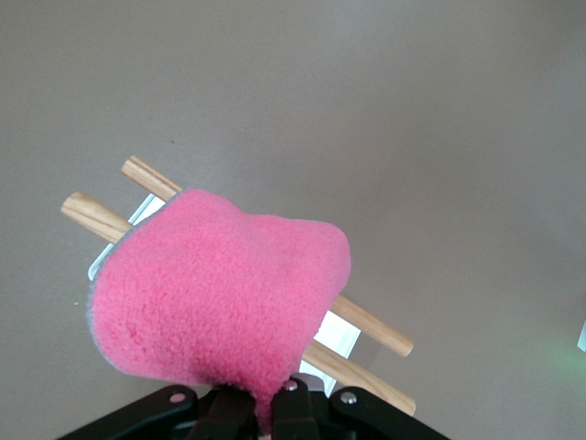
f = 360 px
The distance between the lens and the towel @ <220, 293> is 0.124 m.
The segment joining the towel @ <220, 293> and the point at <568, 414> has a length of 0.478 m.
The camera is separated from the point at <538, 194> by 0.469 m.
The point at <439, 421> is at a depth of 0.355 m.
In camera coordinates, the point at <231, 412> has a depth of 0.100 m.
When the point at <139, 172> and the point at <94, 212> are compared by distance to the camera, the closer is the point at <94, 212>.
